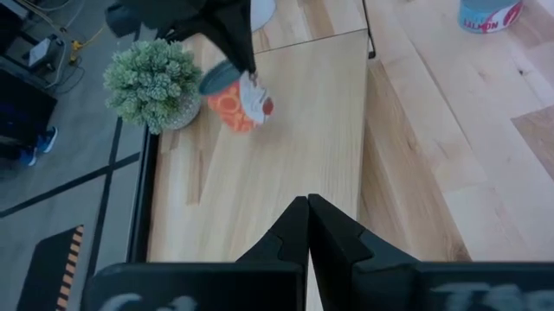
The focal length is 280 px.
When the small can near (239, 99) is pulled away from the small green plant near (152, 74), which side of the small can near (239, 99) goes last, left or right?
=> left
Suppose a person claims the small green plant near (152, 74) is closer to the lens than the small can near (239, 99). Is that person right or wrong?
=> wrong
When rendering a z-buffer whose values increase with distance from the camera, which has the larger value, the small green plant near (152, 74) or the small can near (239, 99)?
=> the small green plant
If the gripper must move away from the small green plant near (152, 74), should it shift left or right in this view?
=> right
